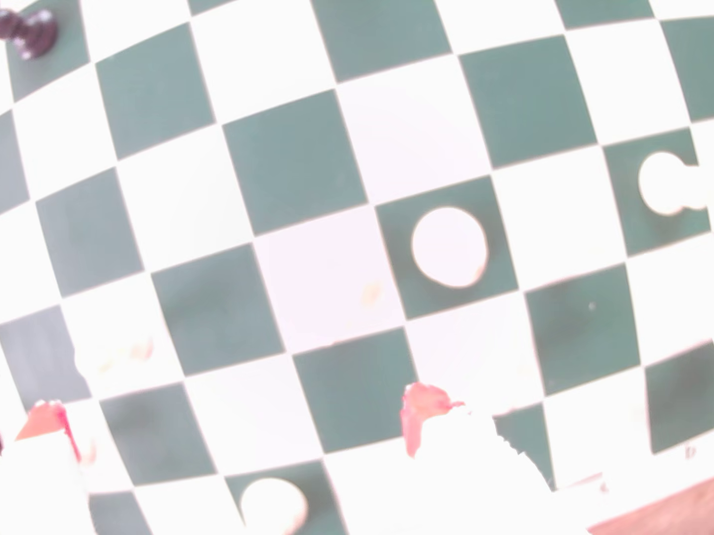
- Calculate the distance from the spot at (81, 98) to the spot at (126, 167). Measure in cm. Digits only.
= 3
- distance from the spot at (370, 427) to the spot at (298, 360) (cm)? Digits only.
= 3
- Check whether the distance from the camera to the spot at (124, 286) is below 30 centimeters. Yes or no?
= Yes
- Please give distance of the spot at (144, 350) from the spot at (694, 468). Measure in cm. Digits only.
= 21
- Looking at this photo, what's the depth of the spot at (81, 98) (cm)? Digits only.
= 18
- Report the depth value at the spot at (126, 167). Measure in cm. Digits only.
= 18
